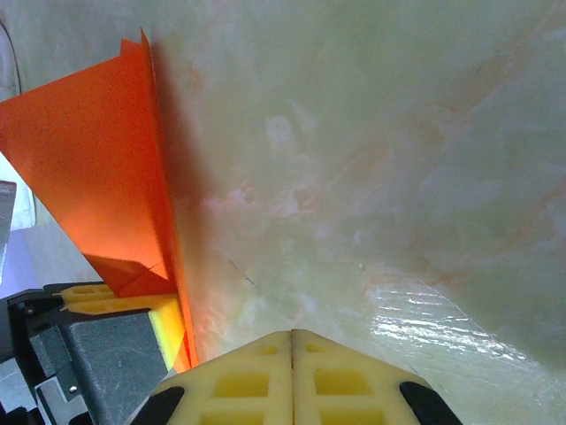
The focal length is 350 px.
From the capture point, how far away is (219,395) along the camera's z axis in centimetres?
6.9

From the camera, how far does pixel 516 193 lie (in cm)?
8.1

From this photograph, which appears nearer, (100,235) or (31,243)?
(100,235)

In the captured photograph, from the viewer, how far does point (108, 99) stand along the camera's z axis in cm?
16.4

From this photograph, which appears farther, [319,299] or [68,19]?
[68,19]

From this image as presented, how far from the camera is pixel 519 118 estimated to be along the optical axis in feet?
0.255

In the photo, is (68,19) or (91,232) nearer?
(91,232)

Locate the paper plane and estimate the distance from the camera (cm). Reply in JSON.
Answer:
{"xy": [98, 169], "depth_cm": 16.8}

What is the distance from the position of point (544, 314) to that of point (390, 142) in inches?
2.29

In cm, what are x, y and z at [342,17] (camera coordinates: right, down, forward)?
(1.7, -5.8, 10.1)

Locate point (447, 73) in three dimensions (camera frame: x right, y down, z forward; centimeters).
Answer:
(4.1, -3.5, 8.5)

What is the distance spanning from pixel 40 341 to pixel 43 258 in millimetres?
411

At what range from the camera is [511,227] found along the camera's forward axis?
0.084 m

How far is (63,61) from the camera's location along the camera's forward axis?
25.7 cm

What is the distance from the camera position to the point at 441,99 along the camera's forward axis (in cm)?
8.8

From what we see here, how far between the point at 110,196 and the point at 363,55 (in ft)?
0.446

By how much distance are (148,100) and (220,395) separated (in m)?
0.143

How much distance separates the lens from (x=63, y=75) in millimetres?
264
